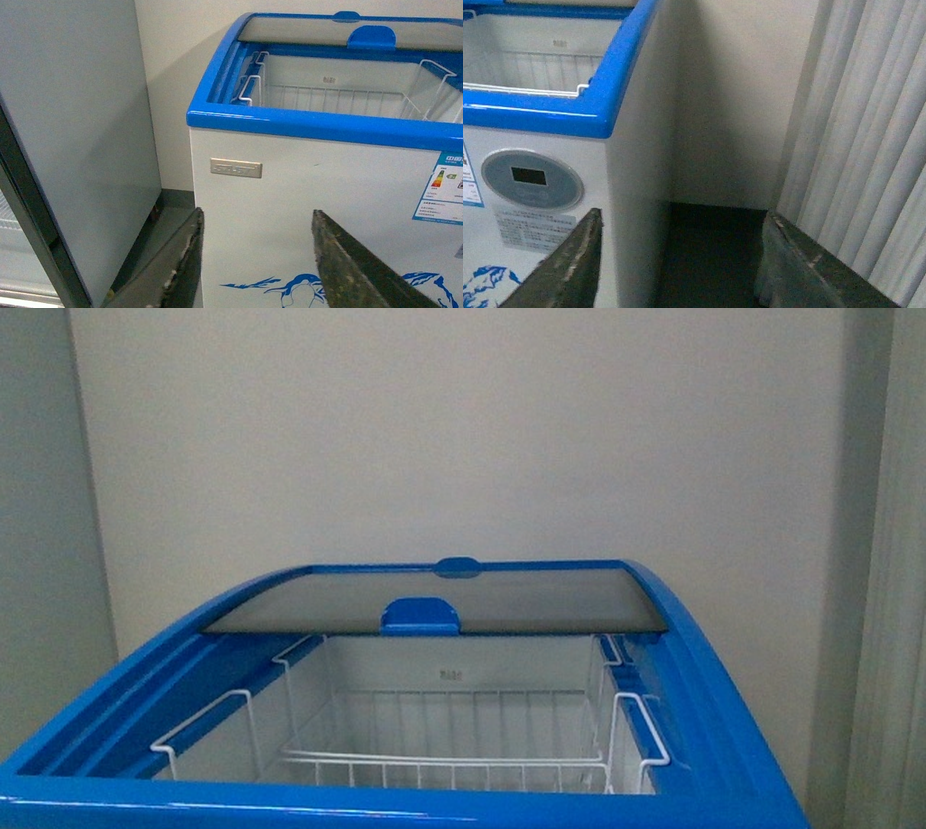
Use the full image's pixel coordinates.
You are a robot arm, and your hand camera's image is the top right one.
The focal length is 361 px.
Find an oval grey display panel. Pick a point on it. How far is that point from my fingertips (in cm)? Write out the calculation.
Where the fingertips would meet: pixel (679, 222), depth ~ 10.0 cm
Oval grey display panel: pixel (531, 179), depth ~ 37.2 cm
Ahead = object depth - fingertip depth = 37.2 - 10.0 = 27.2 cm
Right of the fingertips ~ -13.2 cm
Down from the fingertips ~ 1.7 cm
Total distance = sqrt(ahead**2 + right**2 + down**2) = sqrt(27.2**2 + (-13.2)**2 + 1.7**2) = 30.3 cm
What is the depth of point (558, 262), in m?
0.075
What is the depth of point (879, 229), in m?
0.526
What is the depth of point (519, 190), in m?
0.383
